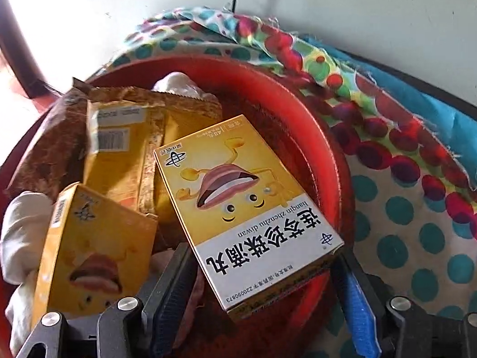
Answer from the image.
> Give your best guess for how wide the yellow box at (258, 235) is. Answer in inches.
About 1.9 inches
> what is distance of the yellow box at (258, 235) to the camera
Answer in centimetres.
About 10.1 centimetres
